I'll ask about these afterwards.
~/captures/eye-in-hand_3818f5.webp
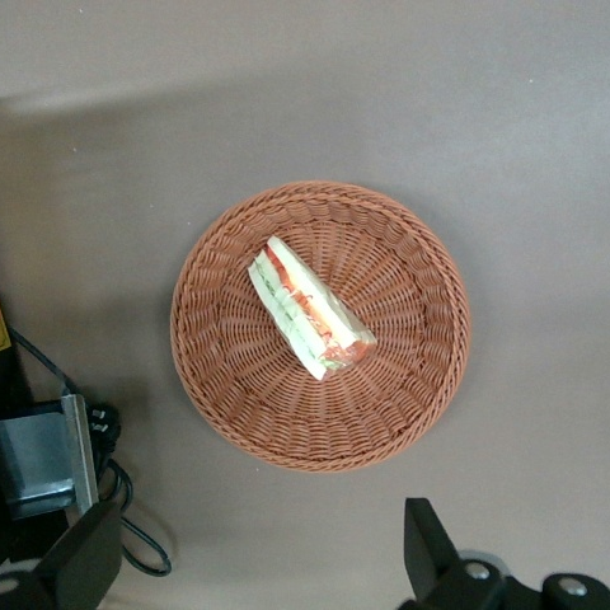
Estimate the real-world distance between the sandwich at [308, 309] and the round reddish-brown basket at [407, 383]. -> 160 mm
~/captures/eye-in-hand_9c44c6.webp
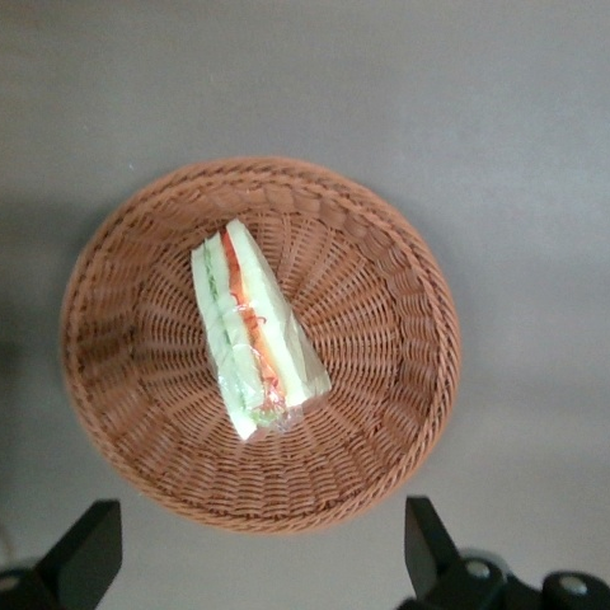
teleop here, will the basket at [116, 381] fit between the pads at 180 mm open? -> nope
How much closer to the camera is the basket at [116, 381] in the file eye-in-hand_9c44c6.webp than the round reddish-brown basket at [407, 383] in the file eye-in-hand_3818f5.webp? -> 137 mm
